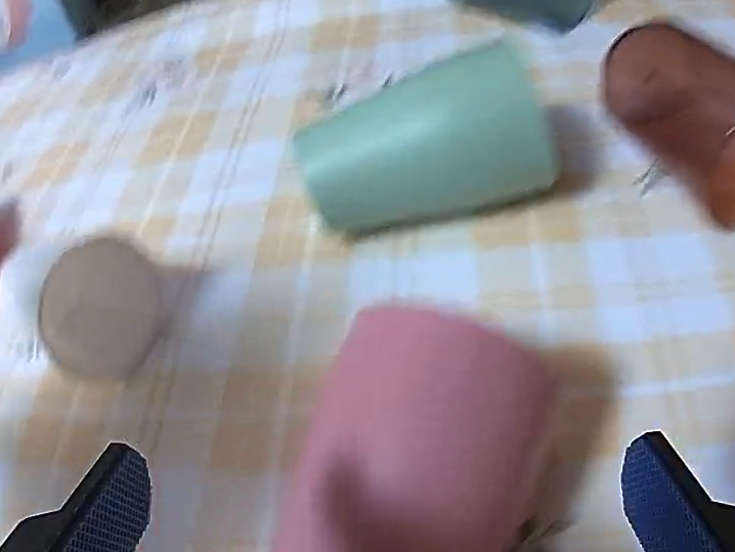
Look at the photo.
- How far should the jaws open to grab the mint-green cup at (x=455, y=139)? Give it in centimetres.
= 6.4
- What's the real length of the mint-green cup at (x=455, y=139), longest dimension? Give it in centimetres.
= 10.3
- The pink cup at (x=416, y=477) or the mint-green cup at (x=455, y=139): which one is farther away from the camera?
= mint-green cup
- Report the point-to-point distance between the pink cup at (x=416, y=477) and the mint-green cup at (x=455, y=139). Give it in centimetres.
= 14.8
